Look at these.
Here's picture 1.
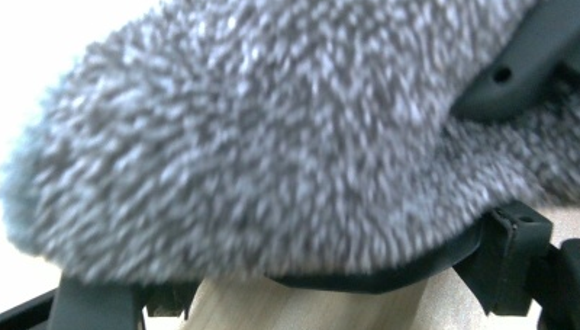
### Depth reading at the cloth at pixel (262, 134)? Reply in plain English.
It's about 0.048 meters away.

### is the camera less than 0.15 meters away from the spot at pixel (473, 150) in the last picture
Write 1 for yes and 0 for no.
1

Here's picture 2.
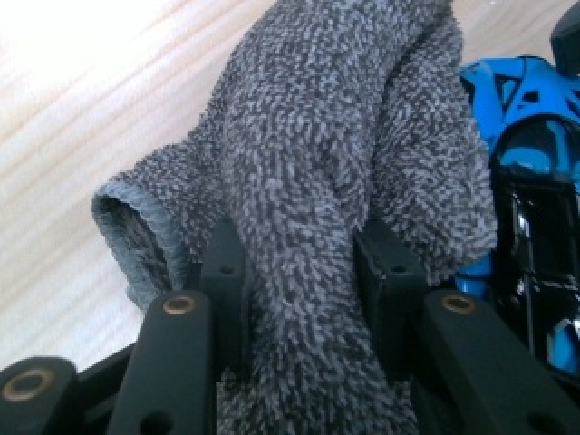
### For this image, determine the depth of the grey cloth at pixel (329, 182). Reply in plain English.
0.082 meters.

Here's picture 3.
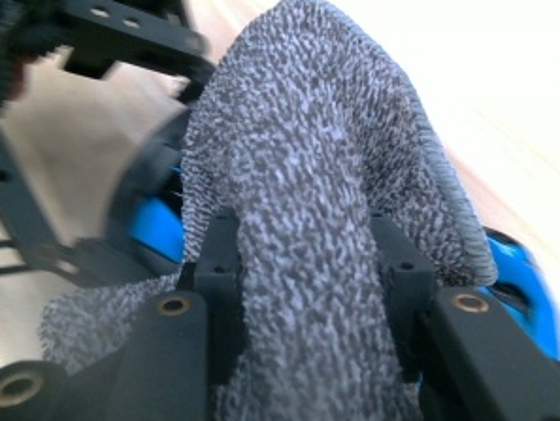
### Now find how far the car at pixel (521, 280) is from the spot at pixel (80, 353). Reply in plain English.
Just about 0.120 meters.

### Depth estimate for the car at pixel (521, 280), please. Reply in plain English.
Looks like 0.124 meters.

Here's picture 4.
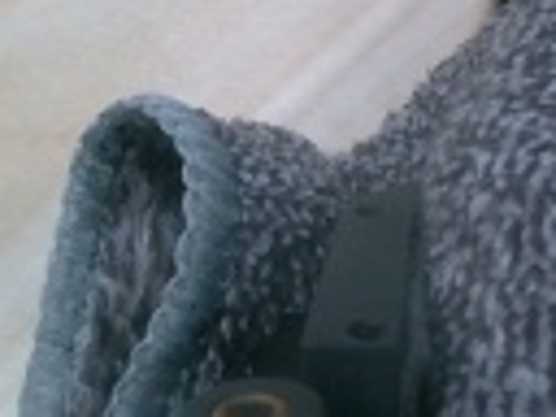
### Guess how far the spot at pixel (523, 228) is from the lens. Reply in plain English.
Its depth is about 0.066 meters.

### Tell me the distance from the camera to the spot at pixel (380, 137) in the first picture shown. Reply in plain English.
That's 0.052 meters.

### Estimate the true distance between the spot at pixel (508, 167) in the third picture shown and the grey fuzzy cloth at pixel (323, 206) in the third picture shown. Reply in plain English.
That's roughly 0.133 meters.

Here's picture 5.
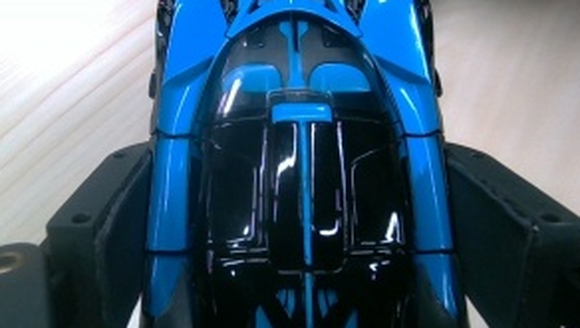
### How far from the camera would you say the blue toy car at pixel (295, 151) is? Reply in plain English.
Its depth is about 0.077 meters.

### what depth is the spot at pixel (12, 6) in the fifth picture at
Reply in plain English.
0.208 meters or so.

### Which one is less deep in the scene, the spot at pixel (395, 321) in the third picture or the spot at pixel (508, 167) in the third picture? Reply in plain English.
the spot at pixel (395, 321) in the third picture

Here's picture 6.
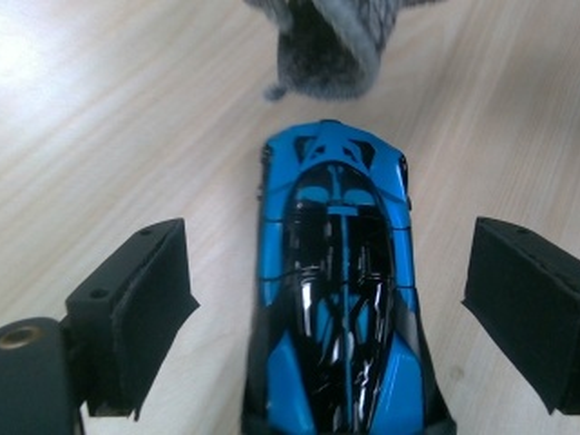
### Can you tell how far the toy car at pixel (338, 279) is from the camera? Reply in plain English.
Around 0.142 meters.

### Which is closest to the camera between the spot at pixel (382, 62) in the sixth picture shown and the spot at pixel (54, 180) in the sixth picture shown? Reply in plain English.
The spot at pixel (54, 180) in the sixth picture shown.

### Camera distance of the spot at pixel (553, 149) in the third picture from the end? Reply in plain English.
The spot at pixel (553, 149) in the third picture from the end sits about 0.068 meters away.

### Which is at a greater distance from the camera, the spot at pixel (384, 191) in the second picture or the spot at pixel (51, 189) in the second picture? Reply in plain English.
I think the spot at pixel (51, 189) in the second picture.

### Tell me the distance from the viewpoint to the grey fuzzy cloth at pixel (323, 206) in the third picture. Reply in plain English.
About 0.076 meters from the camera.

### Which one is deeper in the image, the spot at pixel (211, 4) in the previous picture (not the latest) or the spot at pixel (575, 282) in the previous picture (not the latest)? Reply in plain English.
My answer is the spot at pixel (211, 4) in the previous picture (not the latest).

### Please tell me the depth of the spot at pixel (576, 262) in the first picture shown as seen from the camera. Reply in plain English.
Estimated at 0.064 meters.

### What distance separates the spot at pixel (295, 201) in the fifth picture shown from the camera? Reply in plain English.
Close to 0.076 meters.

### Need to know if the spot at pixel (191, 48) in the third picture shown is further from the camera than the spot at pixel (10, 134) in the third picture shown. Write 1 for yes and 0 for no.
0

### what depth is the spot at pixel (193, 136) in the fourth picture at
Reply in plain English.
Around 0.089 meters.

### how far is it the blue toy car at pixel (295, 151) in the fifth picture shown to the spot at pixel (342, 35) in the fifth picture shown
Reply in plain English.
Close to 0.029 meters.

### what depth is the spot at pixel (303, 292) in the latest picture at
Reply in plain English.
Estimated at 0.140 meters.

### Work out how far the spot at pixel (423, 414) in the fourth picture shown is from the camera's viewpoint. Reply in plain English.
Estimated at 0.066 meters.

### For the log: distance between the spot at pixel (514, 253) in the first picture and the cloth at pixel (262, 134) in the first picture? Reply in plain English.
My estimate is 0.063 meters.

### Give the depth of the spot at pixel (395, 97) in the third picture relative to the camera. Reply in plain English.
Roughly 0.099 meters.

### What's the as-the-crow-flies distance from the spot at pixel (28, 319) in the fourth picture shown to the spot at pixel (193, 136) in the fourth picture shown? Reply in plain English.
Around 0.051 meters, point to point.

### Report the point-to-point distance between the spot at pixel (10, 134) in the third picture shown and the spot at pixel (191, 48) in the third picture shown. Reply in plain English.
0.105 meters

